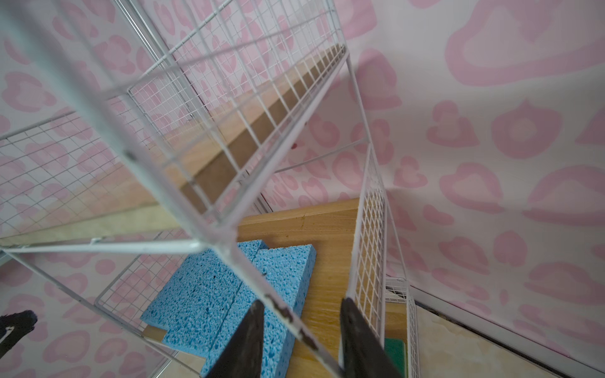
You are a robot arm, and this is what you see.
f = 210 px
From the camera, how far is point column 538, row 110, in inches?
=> 6.5 in
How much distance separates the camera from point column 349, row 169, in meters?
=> 0.348 m
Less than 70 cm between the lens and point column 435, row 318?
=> yes
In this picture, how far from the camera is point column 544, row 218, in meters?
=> 0.205 m
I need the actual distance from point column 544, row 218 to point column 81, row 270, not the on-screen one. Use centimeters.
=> 78.2 cm
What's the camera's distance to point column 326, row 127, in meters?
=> 0.326 m
